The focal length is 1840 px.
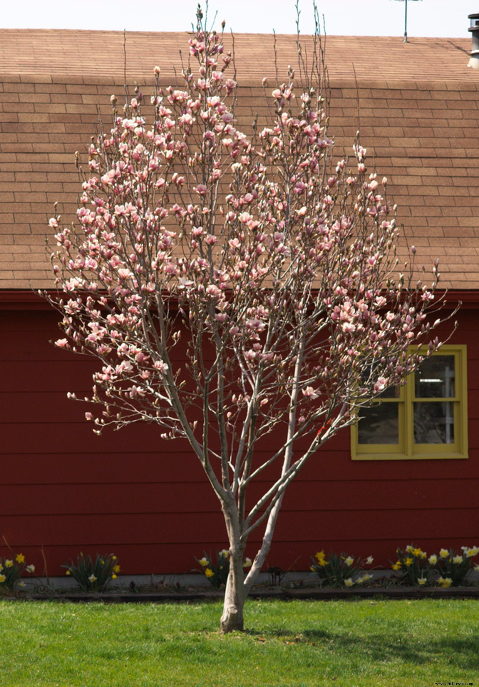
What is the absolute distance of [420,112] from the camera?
2278cm

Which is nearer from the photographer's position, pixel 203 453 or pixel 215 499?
pixel 203 453

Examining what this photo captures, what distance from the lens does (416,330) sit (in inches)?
781

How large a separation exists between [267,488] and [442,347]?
241 centimetres

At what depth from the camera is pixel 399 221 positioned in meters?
20.4

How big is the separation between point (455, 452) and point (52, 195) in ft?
16.9

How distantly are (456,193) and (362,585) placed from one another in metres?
5.08

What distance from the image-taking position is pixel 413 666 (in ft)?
43.3

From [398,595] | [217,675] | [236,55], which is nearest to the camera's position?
[217,675]

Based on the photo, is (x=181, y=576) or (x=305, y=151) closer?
(x=305, y=151)

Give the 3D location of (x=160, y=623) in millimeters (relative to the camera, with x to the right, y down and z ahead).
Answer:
(-647, 2306, 15109)

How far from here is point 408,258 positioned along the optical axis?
64.2 feet

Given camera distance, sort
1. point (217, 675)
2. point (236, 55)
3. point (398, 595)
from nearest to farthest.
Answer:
point (217, 675), point (398, 595), point (236, 55)

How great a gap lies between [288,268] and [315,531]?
234 inches

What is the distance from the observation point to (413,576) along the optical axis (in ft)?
60.8

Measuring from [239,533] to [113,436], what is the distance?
4587 mm

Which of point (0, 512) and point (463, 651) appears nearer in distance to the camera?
point (463, 651)

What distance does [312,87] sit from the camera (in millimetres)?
13687

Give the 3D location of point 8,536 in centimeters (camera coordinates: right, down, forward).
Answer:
(-231, 194, 1842)

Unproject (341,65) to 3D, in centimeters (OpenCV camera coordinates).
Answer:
(148, -402, 2658)

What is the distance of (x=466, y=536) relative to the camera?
19.4 metres

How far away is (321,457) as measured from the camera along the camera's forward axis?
758 inches

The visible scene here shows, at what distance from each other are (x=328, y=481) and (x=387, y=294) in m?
4.66
